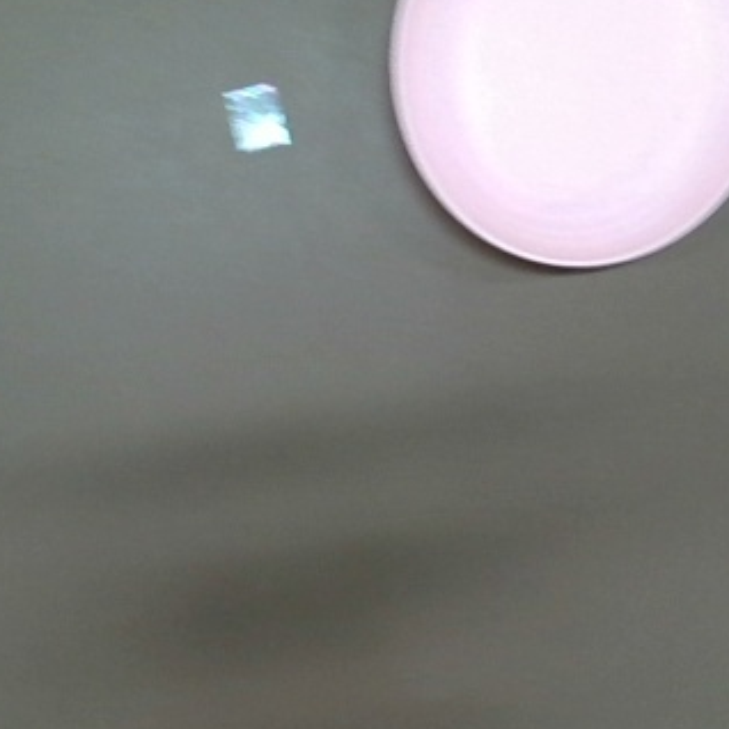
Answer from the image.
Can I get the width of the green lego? Not found
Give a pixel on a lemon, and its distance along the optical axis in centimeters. Lemon not found
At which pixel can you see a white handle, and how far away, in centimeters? Not visible
